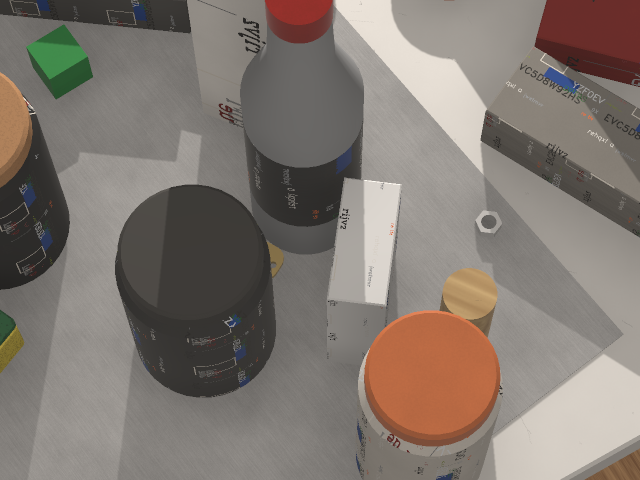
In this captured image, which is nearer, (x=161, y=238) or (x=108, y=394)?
(x=161, y=238)

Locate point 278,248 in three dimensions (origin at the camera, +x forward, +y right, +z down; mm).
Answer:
(989, -23, 5)

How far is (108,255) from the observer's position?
0.991 m

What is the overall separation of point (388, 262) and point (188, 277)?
10.0cm

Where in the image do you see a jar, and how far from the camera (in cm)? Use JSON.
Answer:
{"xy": [427, 400], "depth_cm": 81.7}

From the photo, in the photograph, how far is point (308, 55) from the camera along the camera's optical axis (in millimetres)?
810

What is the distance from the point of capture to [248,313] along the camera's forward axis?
2.855 feet

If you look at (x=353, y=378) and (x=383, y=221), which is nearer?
(x=383, y=221)

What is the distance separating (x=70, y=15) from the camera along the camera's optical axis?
1038 mm

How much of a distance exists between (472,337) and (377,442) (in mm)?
68

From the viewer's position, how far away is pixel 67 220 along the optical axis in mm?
984

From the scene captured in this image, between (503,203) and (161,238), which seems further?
(503,203)

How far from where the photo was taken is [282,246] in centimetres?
98.7

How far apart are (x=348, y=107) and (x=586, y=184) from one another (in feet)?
0.593

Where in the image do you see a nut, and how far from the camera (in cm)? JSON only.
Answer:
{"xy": [491, 217], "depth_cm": 99.4}

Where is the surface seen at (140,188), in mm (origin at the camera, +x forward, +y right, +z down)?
(1006, -100, -29)

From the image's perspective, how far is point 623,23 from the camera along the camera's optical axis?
1.012 metres

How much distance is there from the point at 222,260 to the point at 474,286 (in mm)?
129

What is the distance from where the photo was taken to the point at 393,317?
97.7 cm
